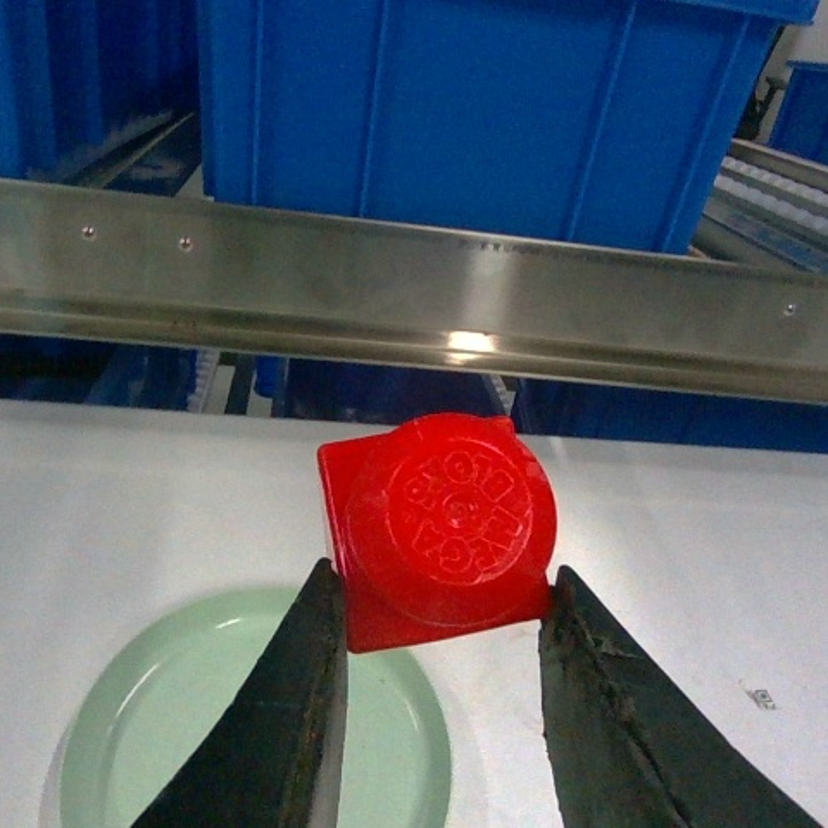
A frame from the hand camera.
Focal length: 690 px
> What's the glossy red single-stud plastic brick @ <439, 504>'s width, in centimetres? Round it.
3 cm
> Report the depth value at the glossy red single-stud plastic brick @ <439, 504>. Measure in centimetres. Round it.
10 cm
